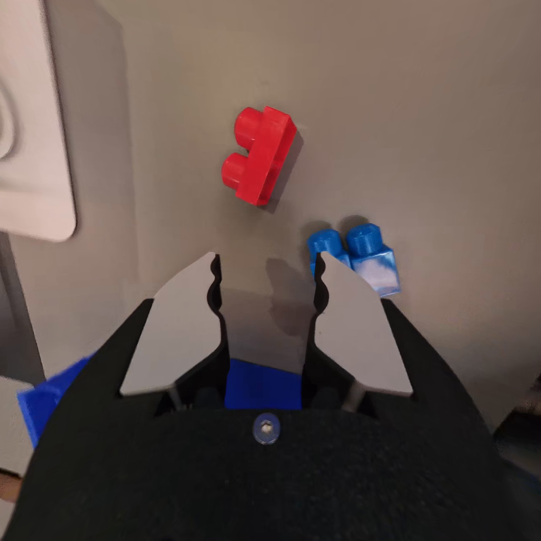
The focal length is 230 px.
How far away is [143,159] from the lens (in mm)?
206

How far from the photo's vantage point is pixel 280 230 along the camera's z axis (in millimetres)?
210

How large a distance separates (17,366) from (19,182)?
284mm

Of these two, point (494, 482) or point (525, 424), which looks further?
point (525, 424)

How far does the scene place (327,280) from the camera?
0.10m

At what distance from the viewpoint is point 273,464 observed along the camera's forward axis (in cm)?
4.4

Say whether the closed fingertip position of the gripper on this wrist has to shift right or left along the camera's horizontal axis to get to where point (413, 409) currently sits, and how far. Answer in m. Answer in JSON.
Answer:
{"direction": "right", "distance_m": 0.036}

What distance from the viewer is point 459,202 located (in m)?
0.18

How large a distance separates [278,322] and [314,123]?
0.18 metres

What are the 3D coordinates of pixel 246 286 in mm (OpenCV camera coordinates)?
(-24, 17, 236)

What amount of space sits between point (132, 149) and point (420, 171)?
0.25m

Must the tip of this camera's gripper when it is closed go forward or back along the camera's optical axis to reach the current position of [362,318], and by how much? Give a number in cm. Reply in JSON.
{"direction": "back", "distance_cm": 6.2}

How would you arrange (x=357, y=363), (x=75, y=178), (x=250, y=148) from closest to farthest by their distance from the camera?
(x=357, y=363)
(x=250, y=148)
(x=75, y=178)

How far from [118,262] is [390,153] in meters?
0.28

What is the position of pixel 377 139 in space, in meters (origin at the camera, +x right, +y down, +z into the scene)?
(0.083, -0.101, 0.175)

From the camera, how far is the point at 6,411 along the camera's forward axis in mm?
382

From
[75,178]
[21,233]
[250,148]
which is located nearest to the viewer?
[250,148]

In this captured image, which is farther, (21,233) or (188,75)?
(21,233)

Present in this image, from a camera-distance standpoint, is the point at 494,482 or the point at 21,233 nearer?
the point at 494,482

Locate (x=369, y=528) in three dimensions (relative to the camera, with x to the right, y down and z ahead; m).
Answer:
(0.016, 0.042, 0.037)

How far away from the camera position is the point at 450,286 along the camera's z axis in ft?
0.67

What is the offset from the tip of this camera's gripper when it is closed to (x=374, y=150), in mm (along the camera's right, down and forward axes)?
(83, -85, 34)

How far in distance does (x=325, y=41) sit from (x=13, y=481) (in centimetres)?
86.8

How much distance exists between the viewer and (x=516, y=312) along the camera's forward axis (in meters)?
0.20

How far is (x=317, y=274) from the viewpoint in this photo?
0.12 m

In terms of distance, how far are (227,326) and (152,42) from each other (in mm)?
255

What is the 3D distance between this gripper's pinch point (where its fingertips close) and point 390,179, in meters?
0.12
